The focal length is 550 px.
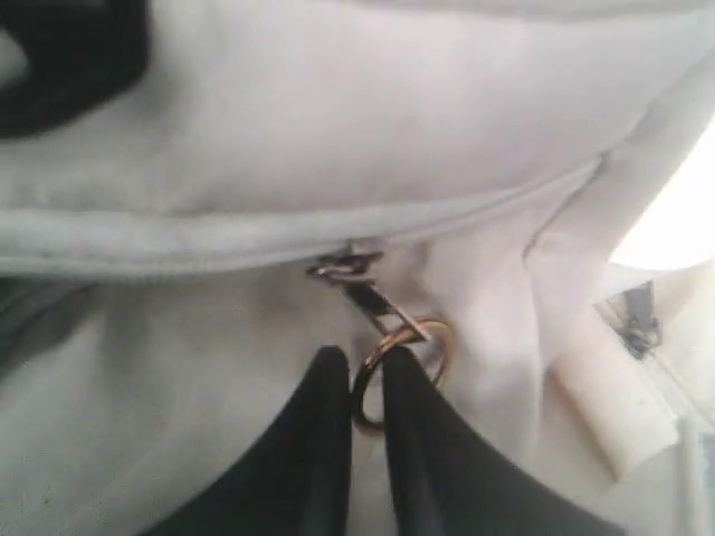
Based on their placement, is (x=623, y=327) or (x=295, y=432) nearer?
(x=295, y=432)

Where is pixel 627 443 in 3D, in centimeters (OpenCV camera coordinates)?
(9.2, 6.8, 18.9)

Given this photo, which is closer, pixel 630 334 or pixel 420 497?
pixel 420 497

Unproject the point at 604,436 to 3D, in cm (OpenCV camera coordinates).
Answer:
(8.5, 6.5, 19.0)

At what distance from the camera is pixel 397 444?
0.09m

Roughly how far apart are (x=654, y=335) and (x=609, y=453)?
46mm

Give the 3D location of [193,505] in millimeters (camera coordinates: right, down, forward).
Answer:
(-19, 31, 66)

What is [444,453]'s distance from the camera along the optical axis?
7.7 centimetres

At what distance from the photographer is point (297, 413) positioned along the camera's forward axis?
0.09 metres

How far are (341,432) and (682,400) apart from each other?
15.8cm

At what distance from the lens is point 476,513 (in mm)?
62

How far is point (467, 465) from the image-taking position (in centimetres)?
7.4

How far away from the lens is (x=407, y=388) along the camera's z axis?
97 mm

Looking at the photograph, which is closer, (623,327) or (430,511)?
(430,511)

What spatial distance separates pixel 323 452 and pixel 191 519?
2.1 centimetres

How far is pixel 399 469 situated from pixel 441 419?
0.01 metres

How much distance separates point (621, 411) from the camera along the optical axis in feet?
0.62

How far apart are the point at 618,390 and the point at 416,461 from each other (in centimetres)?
14.4

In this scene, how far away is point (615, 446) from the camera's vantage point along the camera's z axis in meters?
0.19

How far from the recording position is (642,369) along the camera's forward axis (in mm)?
196
